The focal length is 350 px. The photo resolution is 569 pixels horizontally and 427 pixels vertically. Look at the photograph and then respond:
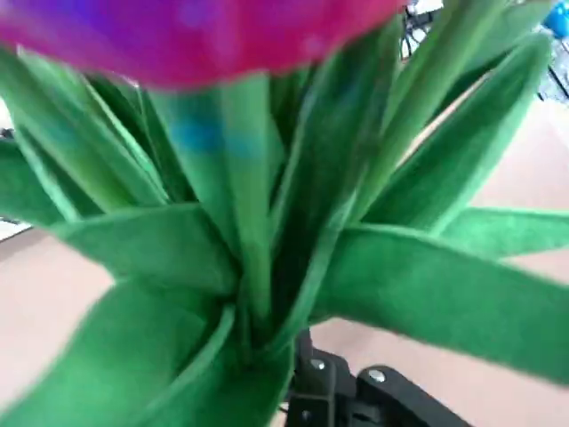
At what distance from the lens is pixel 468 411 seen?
2.045ft

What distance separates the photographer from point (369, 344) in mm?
643

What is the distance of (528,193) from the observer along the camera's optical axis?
0.73 metres

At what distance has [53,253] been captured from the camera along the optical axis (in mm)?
658

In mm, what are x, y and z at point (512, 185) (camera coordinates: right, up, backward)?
(483, 68, -731)

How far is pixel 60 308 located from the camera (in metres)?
0.64

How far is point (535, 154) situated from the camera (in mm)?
752

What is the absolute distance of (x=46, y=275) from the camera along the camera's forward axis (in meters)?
0.65

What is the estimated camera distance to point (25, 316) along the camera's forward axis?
0.63 metres

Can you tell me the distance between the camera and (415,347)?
0.65 metres
